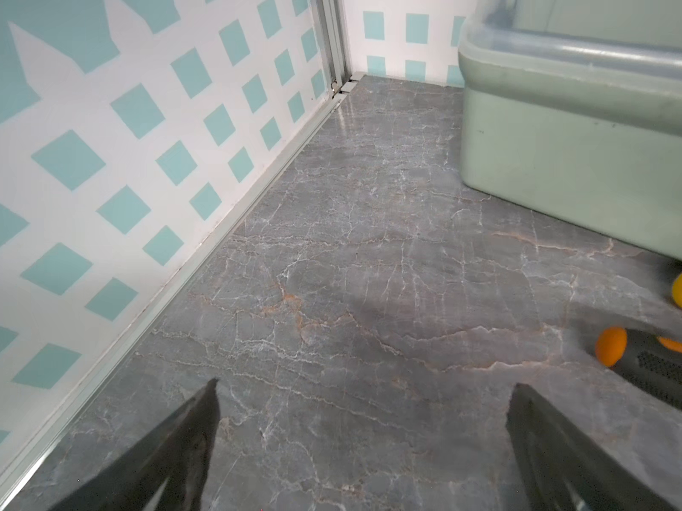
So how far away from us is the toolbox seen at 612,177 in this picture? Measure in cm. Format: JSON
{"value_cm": 15.6}
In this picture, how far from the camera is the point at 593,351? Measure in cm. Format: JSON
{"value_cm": 16.2}
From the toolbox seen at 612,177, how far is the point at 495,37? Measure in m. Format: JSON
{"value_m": 0.103}
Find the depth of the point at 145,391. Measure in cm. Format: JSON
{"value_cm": 20.8}
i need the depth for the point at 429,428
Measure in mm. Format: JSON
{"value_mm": 161}
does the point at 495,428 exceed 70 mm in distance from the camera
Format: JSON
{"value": true}
